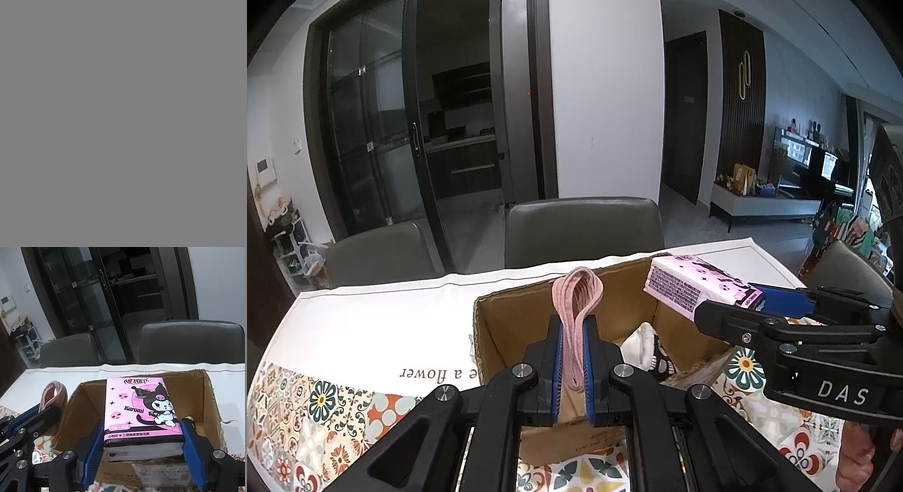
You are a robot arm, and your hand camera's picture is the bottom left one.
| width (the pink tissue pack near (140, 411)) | 5 centimetres |
